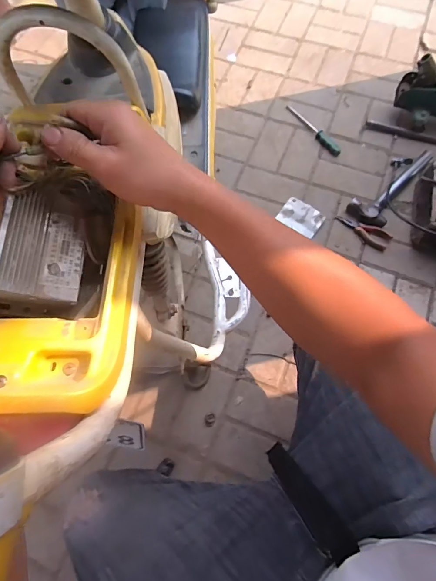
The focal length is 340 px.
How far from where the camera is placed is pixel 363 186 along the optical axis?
3.138 feet

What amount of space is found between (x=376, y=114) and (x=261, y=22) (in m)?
0.545

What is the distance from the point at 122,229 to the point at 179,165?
0.088 metres

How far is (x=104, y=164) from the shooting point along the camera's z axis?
249mm

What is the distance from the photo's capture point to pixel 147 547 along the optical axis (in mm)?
432

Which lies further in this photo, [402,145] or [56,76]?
[402,145]

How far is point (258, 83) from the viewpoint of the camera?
3.646 ft

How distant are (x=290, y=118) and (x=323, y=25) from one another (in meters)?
0.455

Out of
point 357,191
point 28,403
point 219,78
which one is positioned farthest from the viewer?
point 219,78

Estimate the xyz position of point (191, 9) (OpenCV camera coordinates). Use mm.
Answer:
(-55, -583, 699)

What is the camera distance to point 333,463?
1.435ft

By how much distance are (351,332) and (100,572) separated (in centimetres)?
44.5

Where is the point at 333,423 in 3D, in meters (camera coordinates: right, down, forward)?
(0.163, 0.189, 0.477)

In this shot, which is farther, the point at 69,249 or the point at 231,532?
the point at 231,532

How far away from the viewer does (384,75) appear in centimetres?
108.7

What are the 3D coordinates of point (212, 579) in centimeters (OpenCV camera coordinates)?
(-0.6, 34.1, 39.7)

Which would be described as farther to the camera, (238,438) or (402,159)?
(402,159)

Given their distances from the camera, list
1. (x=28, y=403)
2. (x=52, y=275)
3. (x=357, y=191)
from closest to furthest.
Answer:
(x=28, y=403)
(x=52, y=275)
(x=357, y=191)

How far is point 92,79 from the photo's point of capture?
42.4cm

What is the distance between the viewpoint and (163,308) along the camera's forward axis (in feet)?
1.689

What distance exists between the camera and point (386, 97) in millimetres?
1054

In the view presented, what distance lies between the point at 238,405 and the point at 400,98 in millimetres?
988

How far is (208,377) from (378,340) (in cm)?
57.4
